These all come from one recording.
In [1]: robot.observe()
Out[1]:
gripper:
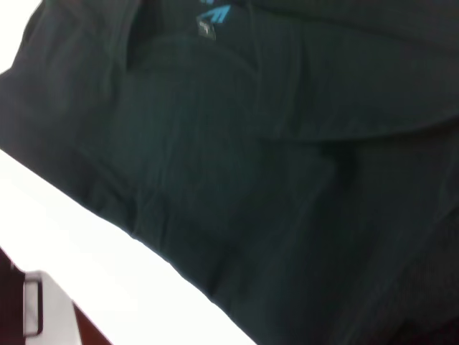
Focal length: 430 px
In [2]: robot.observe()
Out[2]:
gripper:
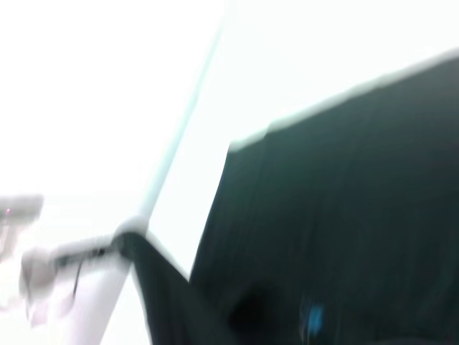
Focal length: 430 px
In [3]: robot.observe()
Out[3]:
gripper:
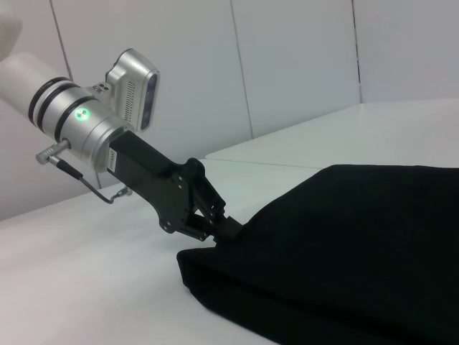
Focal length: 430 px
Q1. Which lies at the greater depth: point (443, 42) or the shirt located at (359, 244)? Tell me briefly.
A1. Point (443, 42), I'd say.

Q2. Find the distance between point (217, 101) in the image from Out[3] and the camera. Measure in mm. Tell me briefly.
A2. Approximately 1001 millimetres.

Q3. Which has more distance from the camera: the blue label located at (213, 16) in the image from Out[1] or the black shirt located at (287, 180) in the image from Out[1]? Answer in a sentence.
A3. I think the blue label.

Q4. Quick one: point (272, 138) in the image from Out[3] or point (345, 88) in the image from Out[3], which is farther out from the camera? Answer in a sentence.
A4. It would be point (345, 88) in the image from Out[3].

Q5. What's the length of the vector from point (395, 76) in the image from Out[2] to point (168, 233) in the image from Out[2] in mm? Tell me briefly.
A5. Somewhere around 450 millimetres.

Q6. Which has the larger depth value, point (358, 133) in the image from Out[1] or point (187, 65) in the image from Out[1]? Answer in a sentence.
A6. The more distant is point (187, 65) in the image from Out[1].

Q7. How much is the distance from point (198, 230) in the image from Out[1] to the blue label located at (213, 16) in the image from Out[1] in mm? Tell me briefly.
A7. ~168 millimetres

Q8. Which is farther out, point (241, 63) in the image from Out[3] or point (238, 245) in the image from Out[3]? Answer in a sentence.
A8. Point (241, 63) in the image from Out[3] is farther.

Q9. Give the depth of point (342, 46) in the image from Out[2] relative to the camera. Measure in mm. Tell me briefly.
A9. About 528 millimetres.

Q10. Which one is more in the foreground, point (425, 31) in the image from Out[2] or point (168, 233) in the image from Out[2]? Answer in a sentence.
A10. It's point (425, 31) in the image from Out[2].

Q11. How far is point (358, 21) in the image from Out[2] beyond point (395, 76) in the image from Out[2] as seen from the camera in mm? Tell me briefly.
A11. Roughly 92 millimetres.

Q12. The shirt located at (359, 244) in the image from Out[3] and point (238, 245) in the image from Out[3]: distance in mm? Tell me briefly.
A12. Roughly 111 millimetres.

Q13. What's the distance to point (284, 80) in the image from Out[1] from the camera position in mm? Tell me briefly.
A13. About 294 millimetres.

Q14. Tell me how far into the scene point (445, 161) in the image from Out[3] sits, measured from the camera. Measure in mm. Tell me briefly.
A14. 590 millimetres.

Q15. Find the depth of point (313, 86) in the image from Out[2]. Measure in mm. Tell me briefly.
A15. About 544 millimetres.

